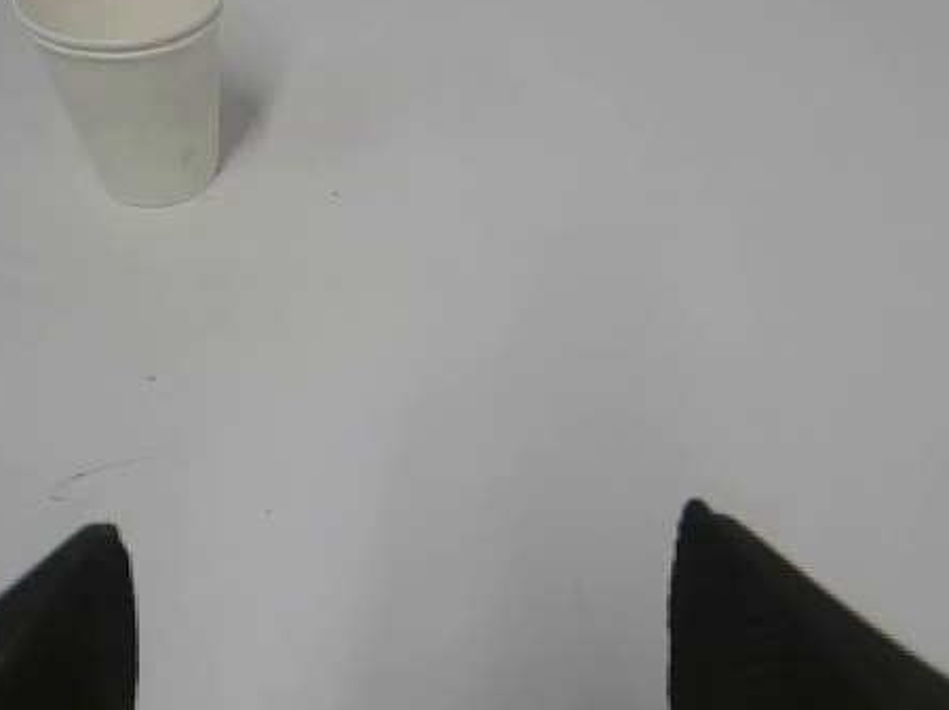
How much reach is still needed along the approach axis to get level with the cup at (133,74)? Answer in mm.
291
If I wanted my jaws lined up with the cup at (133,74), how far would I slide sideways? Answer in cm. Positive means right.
-9.2
